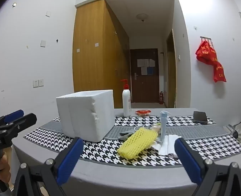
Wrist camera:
How far is the phone at 200,117 away from the white foam box at 86,115? [inches] Reply in plain English. As the crow flies, the phone at 200,117 to the white foam box at 86,115 is 20.9 inches.
Say how much deeper point 102,74 sits than the phone at 200,117. [inches] Reply in plain English. The difference in camera distance, point 102,74 minus the phone at 200,117, is 48.1 inches.
what is distance of the grey sock at 127,135 to the camera
[inches] Reply in plain English. The z-distance from the camera to the grey sock at 127,135 is 13.6 inches.
Give me the range from the camera to the pump bottle at 127,101. [inches] Reply in plain English. The range from the camera to the pump bottle at 127,101 is 22.8 inches.
